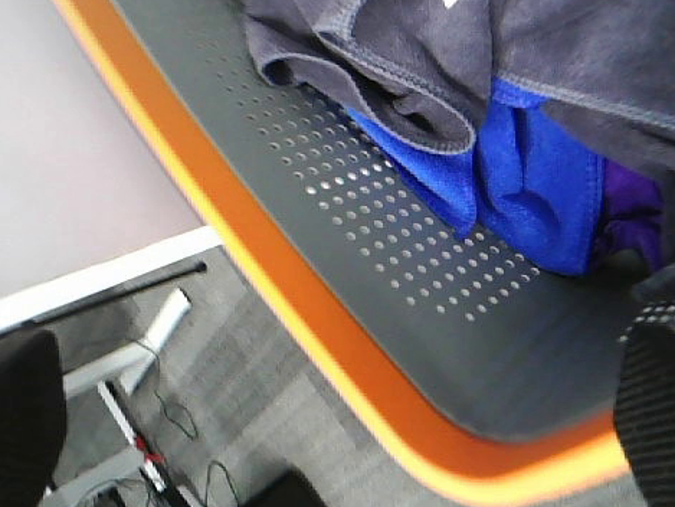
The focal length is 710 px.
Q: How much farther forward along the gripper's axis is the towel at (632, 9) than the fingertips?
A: About 20.0 cm along the axis.
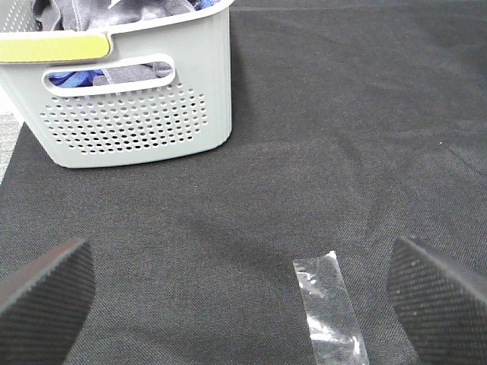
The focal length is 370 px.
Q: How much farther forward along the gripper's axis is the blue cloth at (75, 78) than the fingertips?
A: About 32.4 cm along the axis.
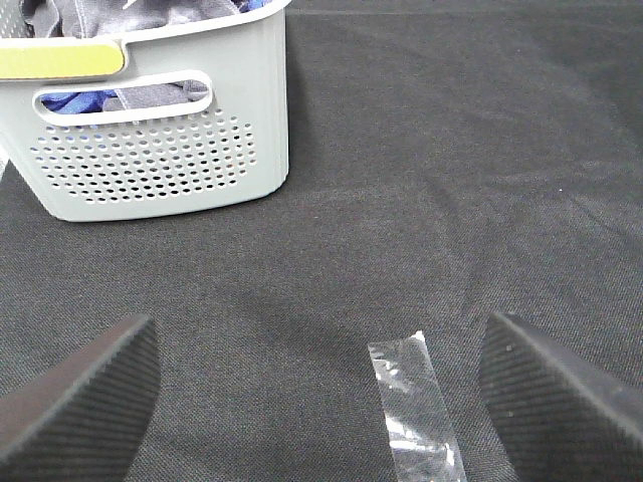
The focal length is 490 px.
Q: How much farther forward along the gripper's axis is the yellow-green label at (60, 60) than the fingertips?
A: About 22.8 cm along the axis.
